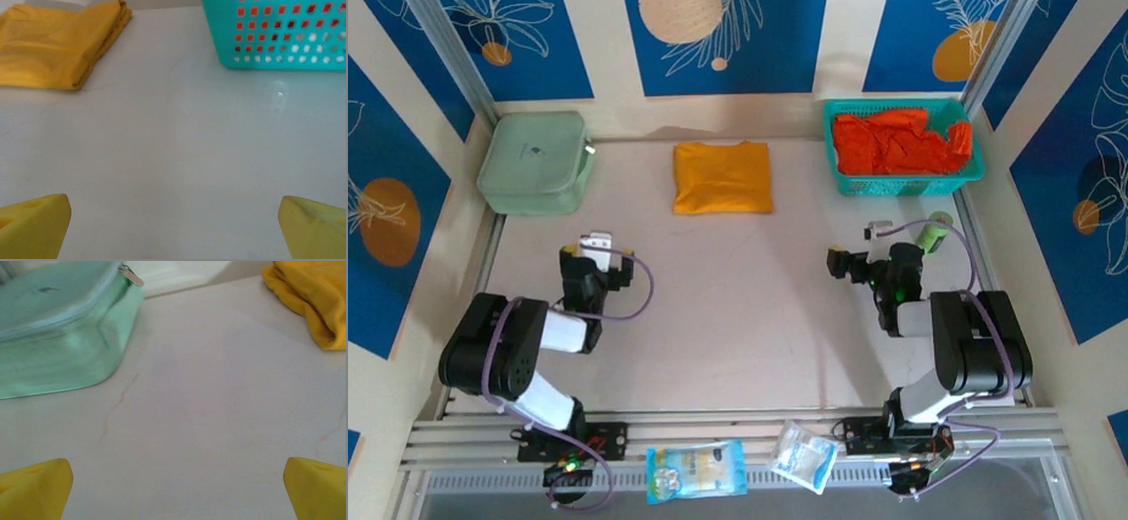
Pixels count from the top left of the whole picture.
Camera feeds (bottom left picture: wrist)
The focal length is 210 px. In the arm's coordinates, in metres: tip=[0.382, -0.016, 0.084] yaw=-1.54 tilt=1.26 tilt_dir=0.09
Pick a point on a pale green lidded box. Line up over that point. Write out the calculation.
Pale green lidded box: at (55, 342)
Where the gripper would land: (197, 516)
Error right in the image: about -0.124 m
Error up in the image: about 0.146 m
Image right, in the arm's axes = (cos(yaw), sin(yaw)) = (cos(-1.54), sin(-1.54)) = (0.031, -1.000)
Image up, in the arm's axes = (-sin(yaw), cos(yaw)) = (1.000, 0.031)
Move = error right * image right + error up * image up = -0.124 * (0.031, -1.000) + 0.146 * (1.000, 0.031) = (0.142, 0.129) m
New position = tip + move = (0.382, -0.016) + (0.142, 0.129) = (0.524, 0.113) m
Distance to move = sqrt(0.142^2 + 0.129^2) = 0.192 m
Lined up before the move (within 0.02 m)? 0.192 >= 0.02, so no
